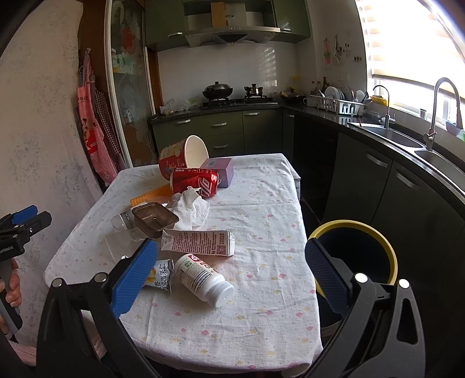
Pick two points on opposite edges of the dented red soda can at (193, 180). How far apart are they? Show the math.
True span ≈ 11.3 cm
Edges: (170, 178), (217, 184)
Apparent span = √((217 - 170)² + (184 - 178)²) = 47 px
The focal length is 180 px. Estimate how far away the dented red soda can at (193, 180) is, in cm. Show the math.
Distance = focal length × true span / apparent span = 180 × 11.3 / 47 = 43.3 cm
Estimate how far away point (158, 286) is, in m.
0.220
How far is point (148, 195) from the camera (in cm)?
43.6
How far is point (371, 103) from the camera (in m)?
0.939
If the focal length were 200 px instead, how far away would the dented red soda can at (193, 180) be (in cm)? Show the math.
Distance = focal length × true span / apparent span = 200 × 11.3 / 47 = 48.1 cm
